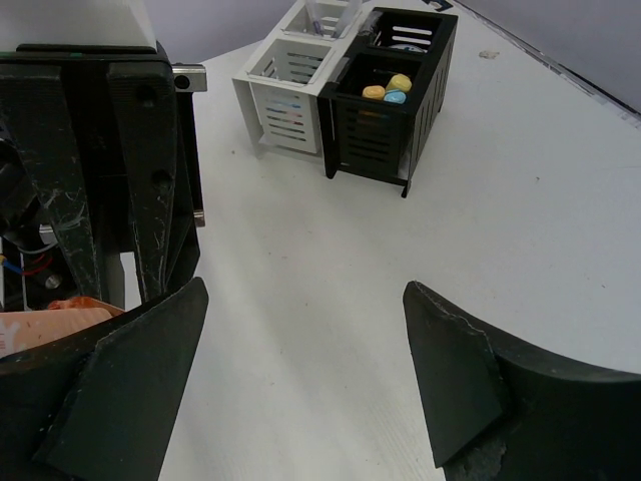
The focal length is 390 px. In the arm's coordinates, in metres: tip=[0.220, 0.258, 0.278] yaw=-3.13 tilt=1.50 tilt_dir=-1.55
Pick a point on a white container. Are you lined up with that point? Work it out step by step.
White container: pixel (278, 84)
Going straight down, the gripper lands at: (339, 425)
Error right in the image ≈ -0.053 m
Error up in the image ≈ 0.323 m
Image right, in the arm's axes = (cos(yaw), sin(yaw)) = (cos(-3.13), sin(-3.13)) = (-1.000, -0.012)
Image up, in the arm's axes = (-sin(yaw), cos(yaw)) = (0.012, -1.000)
Move = error right × image right + error up × image up = -0.053 × (-1.000, -0.012) + 0.323 × (0.012, -1.000) = (0.057, -0.322) m
New position = tip + move = (0.220, 0.258) + (0.057, -0.322) = (0.277, -0.064) m
Distance to move = √(0.057² + (-0.322)²) = 0.327 m
Lined up (within 0.02 m)? 0.327 ≥ 0.02, so no
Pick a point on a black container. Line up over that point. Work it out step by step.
Black container: pixel (375, 139)
Going straight down, the gripper lands at: (339, 425)
Error right in the image ≈ 0.051 m
Error up in the image ≈ 0.283 m
Image right, in the arm's axes = (cos(yaw), sin(yaw)) = (cos(-3.13), sin(-3.13)) = (-1.000, -0.012)
Image up, in the arm's axes = (-sin(yaw), cos(yaw)) = (0.012, -1.000)
Move = error right × image right + error up × image up = 0.051 × (-1.000, -0.012) + 0.283 × (0.012, -1.000) = (-0.048, -0.284) m
New position = tip + move = (0.220, 0.258) + (-0.048, -0.284) = (0.172, -0.026) m
Distance to move = √((-0.048)² + (-0.284)²) = 0.288 m
Lined up already (within 0.02 m)? 0.288 ≥ 0.02, so no
